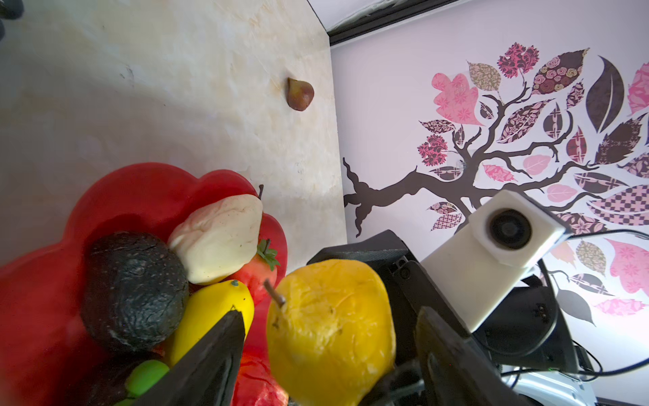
If the right half of the photo were blacked out, could you still see the avocado at (x=136, y=293)? yes
Which side of the gripper, from the camera's view, would a correct description put the brown pear at (x=301, y=93) on, right or left? left
The arm sets a ruler down so it separates the avocado at (x=136, y=293) from the yellow pear at (x=330, y=332). Which side of the ruler is the avocado at (x=136, y=293) on in the image, left or right? left
Going from the bottom of the image toward the top, which do you get to later: the brown pear at (x=301, y=93) or the avocado at (x=136, y=293)? the brown pear
